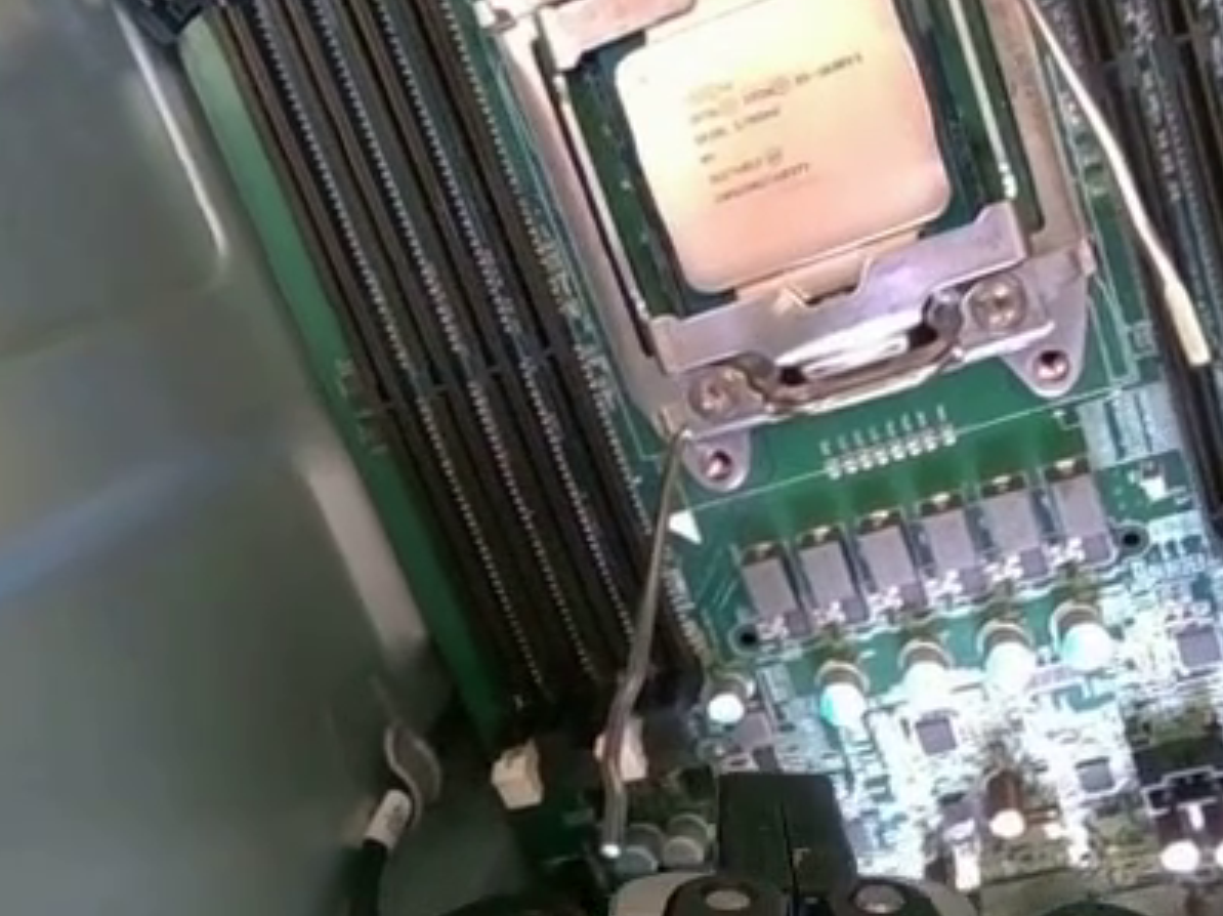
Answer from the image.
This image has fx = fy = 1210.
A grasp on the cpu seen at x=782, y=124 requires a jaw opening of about 4.3 centimetres.
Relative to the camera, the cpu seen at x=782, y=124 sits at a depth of 17.8 centimetres.
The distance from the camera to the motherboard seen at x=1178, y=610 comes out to 19.8 centimetres.
